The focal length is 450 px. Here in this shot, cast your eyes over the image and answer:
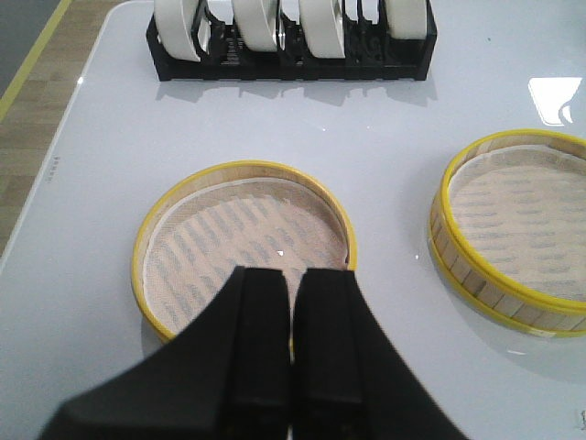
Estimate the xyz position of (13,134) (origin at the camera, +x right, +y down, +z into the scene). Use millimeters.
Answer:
(-1111, -258, 1794)

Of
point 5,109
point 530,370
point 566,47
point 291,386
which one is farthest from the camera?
point 5,109

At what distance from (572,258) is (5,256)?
2.011 feet

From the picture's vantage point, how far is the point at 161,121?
63.8 cm

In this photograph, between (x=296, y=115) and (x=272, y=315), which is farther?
(x=296, y=115)

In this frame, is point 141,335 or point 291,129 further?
point 291,129

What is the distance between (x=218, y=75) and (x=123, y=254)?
1.023 ft

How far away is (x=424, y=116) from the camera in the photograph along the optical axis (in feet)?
2.081

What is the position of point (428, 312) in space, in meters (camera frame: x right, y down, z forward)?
(0.139, 0.116, 0.464)

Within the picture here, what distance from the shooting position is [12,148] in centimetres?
174.8

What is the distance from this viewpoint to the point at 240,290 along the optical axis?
10.2cm

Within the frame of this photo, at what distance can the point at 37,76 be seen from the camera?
6.581ft

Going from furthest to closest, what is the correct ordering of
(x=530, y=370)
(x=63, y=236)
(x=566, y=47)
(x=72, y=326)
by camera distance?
(x=566, y=47)
(x=63, y=236)
(x=72, y=326)
(x=530, y=370)

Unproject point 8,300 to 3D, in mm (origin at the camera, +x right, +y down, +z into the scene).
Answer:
(-304, 107, 482)

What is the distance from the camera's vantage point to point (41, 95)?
6.317ft

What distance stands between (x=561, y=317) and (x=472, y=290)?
77mm

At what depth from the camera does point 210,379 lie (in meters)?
0.071

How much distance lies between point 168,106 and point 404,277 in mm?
409

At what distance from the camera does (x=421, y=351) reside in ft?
1.446

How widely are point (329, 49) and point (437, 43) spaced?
0.208m

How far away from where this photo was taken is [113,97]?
669 millimetres

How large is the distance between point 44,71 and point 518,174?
6.894ft

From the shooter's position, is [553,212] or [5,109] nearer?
[553,212]
